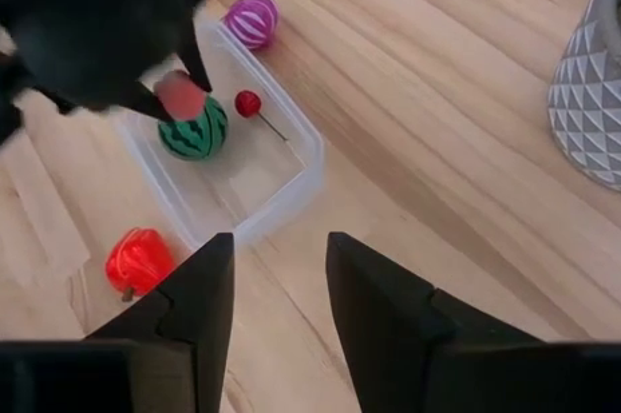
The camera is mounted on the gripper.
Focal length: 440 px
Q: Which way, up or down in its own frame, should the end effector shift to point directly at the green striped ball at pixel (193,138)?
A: down
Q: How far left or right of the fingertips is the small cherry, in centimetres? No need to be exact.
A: left 1 cm
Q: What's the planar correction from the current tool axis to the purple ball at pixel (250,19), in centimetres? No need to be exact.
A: left 1 cm / up 5 cm
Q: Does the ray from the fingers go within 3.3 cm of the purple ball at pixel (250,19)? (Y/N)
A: N
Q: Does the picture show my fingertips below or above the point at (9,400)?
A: above
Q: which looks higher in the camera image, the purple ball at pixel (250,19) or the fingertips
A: the purple ball at pixel (250,19)
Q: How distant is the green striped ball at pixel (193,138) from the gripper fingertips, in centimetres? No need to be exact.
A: 27 cm
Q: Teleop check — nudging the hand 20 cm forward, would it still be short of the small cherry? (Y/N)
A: Y
